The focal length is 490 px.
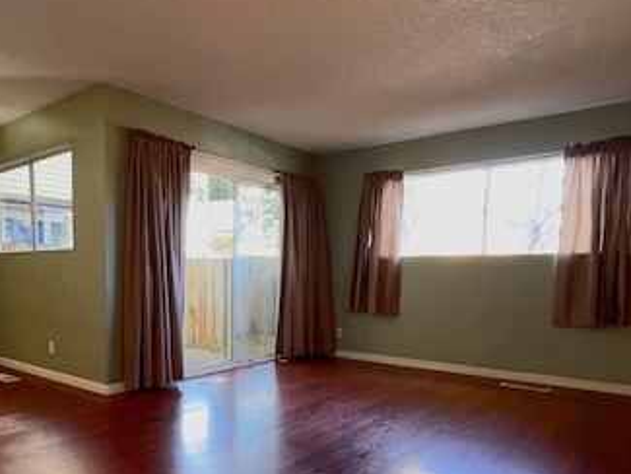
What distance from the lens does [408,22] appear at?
10.6ft

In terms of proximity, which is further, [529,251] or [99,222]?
[529,251]

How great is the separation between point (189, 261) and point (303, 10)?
8.98 ft

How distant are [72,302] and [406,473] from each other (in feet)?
10.4

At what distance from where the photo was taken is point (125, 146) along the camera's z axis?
4.10 metres

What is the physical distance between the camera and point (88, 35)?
3.14m

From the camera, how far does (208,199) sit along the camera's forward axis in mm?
5094

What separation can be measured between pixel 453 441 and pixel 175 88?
3.34 metres

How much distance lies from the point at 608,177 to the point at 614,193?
142 millimetres

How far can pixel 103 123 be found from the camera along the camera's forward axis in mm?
3944

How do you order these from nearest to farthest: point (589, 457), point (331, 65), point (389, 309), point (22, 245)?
point (589, 457), point (331, 65), point (22, 245), point (389, 309)

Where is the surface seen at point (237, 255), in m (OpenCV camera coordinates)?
(-0.88, 0.23, 5.33)

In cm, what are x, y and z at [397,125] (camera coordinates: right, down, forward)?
(73, -103, 535)

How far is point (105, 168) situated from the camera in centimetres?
391

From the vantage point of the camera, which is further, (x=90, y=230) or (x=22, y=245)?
(x=22, y=245)

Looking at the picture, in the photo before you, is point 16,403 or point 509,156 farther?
point 509,156

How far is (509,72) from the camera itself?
411cm

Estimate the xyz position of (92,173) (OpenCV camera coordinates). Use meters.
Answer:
(-1.88, -0.51, 3.99)

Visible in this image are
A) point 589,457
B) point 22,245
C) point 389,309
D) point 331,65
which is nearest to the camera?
point 589,457

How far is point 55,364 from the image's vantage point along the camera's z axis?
4196 millimetres

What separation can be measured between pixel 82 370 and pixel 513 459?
3.35 m

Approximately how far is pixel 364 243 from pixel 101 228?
3.08m

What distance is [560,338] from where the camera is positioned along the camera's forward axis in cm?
494
